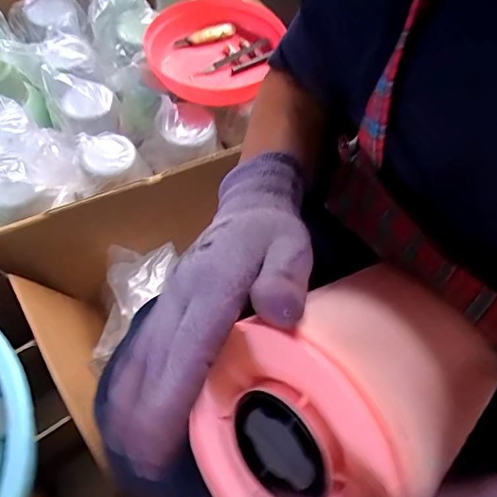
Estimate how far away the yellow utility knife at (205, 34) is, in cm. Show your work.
Edges: (174, 45), (235, 27)
True size across the view ≈ 11.3 cm
Size in the image = √((235 - 174)² + (45 - 27)²) = 64 px
Focal length ≈ 430 px
Depth = focal length × true size / size in the image = 430 × 11.3 / 64 = 75.9 cm
